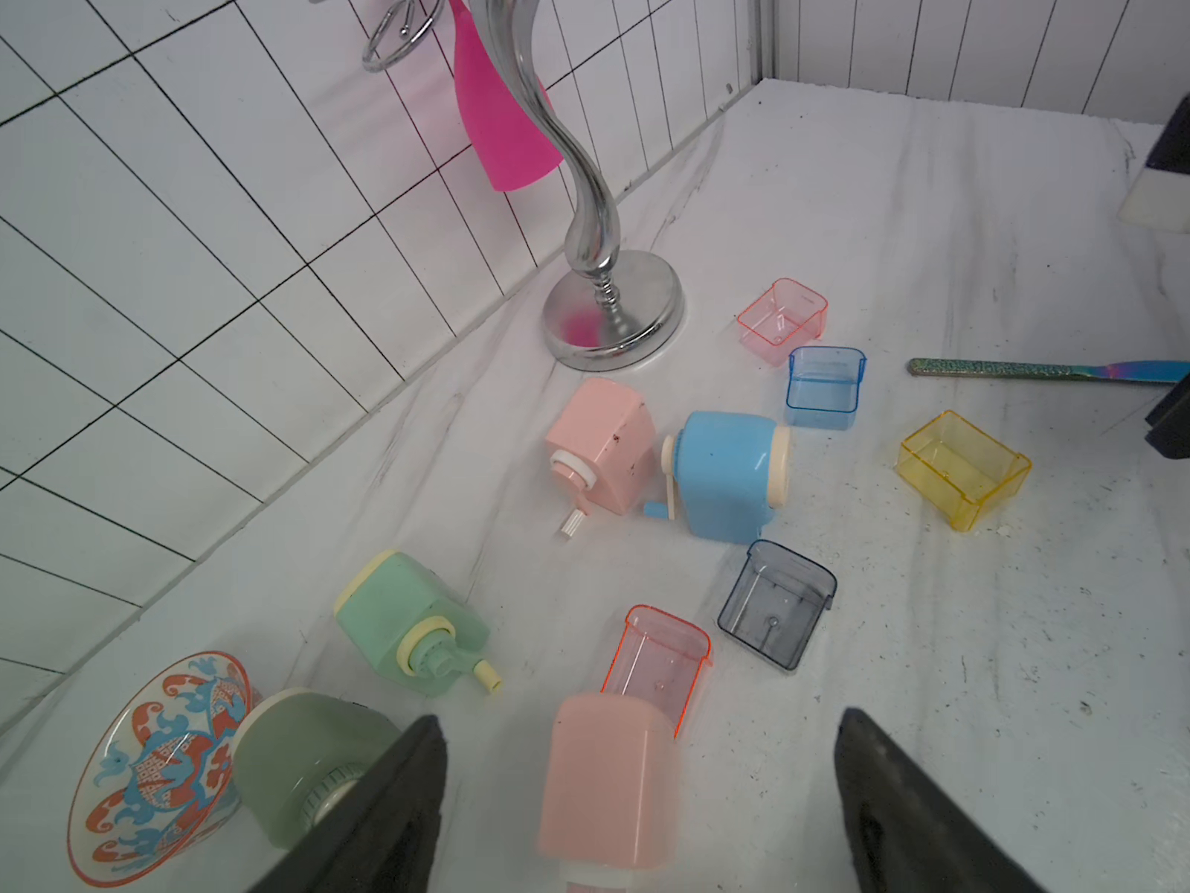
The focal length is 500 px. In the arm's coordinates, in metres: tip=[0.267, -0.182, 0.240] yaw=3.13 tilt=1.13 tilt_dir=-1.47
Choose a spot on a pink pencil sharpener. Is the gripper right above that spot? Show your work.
Pink pencil sharpener: pixel (608, 774)
Where the gripper would land: (720, 812)
Offset right in the picture ≈ -0.043 m
Offset up in the picture ≈ 0.010 m
Picture right, in the arm's axes = (cos(yaw), sin(yaw)) = (cos(3.13), sin(3.13)) = (-1.000, 0.012)
Picture up, in the arm's axes = (-sin(yaw), cos(yaw)) = (-0.012, -1.000)
Move = offset right × picture right + offset up × picture up = -0.043 × (-1.000, 0.012) + 0.010 × (-0.012, -1.000) = (0.043, -0.011) m
Target = tip + move = (0.267, -0.182) + (0.043, -0.011) = (0.310, -0.193) m
Distance to move = √(0.043² + (-0.011)²) = 0.044 m
Lined up (within 0.02 m)? 0.044 ≥ 0.02, so no
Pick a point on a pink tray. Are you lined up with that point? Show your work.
Pink tray: pixel (658, 665)
Where the gripper would land: (720, 812)
Offset right in the picture ≈ -0.030 m
Offset up in the picture ≈ 0.073 m
Picture right, in the arm's axes = (cos(yaw), sin(yaw)) = (cos(3.13), sin(3.13)) = (-1.000, 0.012)
Picture up, in the arm's axes = (-sin(yaw), cos(yaw)) = (-0.012, -1.000)
Move = offset right × picture right + offset up × picture up = -0.030 × (-1.000, 0.012) + 0.073 × (-0.012, -1.000) = (0.029, -0.073) m
Target = tip + move = (0.267, -0.182) + (0.029, -0.073) = (0.296, -0.255) m
Distance to move = √(0.029² + (-0.073)²) = 0.079 m
Lined up (within 0.02 m)? 0.079 ≥ 0.02, so no
